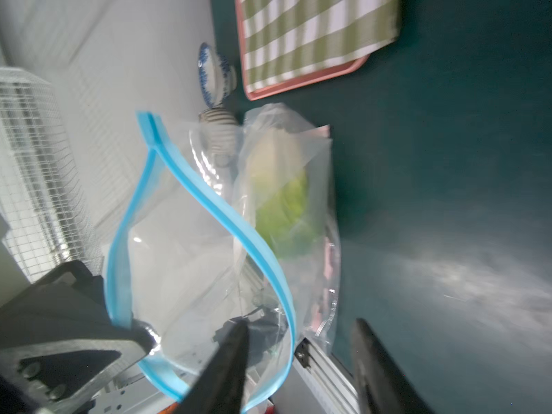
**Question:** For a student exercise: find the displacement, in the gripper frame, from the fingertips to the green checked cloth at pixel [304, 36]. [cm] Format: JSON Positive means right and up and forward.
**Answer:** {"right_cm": 0.7, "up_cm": 13.2, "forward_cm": 28.9}

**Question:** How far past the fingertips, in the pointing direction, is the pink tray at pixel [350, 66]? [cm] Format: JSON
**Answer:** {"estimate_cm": 22.8}

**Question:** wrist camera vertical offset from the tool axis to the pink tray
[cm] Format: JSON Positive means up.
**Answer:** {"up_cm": 9.8}

